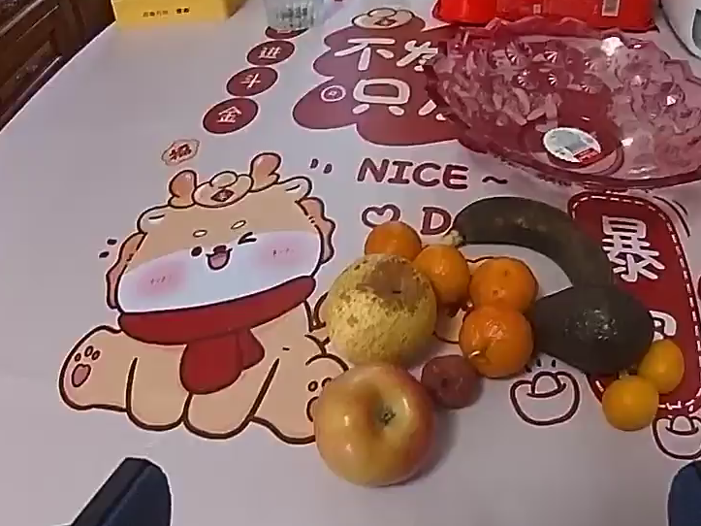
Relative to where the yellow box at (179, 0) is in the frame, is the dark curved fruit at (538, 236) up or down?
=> Down
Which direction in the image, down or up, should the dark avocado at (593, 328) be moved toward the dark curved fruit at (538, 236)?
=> Up
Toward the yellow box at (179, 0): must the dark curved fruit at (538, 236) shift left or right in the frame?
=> Left
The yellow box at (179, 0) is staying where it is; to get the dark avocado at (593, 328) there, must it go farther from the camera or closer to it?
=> Farther
